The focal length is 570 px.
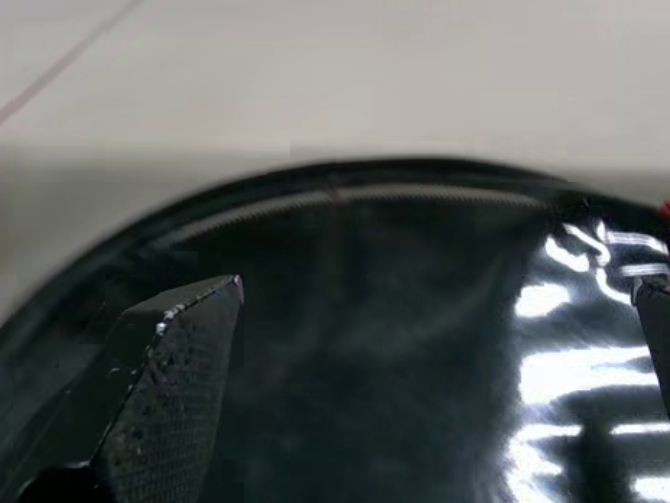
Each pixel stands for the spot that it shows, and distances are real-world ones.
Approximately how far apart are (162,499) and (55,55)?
0.930ft

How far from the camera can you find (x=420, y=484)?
0.106 metres

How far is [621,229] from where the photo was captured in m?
0.150

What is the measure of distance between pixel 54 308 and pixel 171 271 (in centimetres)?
3.1

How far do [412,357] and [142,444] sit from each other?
0.249 ft

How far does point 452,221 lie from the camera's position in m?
0.166

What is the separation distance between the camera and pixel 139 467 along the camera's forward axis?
0.211ft

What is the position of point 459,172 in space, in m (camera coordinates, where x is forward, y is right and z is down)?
(0.184, 0.041, -0.026)

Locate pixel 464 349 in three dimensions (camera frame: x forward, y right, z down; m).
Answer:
(0.130, 0.030, 0.023)

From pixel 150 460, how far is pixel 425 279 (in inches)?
3.78

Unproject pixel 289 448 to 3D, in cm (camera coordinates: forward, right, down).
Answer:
(11.6, -0.9, 4.0)

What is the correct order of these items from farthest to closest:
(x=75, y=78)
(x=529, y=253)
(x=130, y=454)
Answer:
(x=75, y=78) > (x=529, y=253) > (x=130, y=454)

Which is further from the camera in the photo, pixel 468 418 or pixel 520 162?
pixel 520 162

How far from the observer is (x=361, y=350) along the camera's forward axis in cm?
13.4

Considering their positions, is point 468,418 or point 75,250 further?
point 75,250

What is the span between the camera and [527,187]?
0.170 metres

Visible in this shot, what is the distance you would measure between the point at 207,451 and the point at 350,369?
0.165 ft

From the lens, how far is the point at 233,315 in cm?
10.0

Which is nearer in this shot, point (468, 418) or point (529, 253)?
point (468, 418)

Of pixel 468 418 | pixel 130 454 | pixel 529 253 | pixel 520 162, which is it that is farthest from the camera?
pixel 520 162

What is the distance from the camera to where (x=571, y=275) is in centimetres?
14.5

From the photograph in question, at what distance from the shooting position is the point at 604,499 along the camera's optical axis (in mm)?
99

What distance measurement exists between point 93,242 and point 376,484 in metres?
0.118
